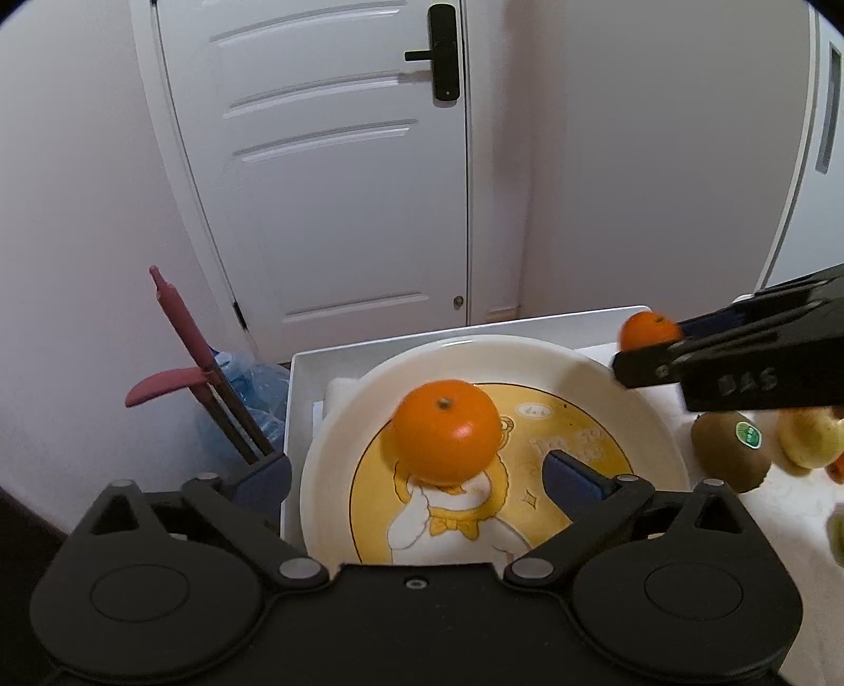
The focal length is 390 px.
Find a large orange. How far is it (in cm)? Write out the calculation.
Location: (447, 425)
Edges: (398, 457), (494, 406)
Span in pixels = sqrt((494 - 398)^2 + (457 - 406)^2) = 109 px
Actual span ≈ 5.6 cm
Depth = focal length * actual span / span in pixels = 390 * 5.6 / 109 = 20.0 cm
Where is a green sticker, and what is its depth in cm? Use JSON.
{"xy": [748, 434], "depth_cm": 17.7}
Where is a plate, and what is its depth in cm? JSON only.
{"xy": [364, 511], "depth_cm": 19.9}
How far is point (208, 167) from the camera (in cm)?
86.1
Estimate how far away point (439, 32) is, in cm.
71.2
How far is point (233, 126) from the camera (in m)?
0.806
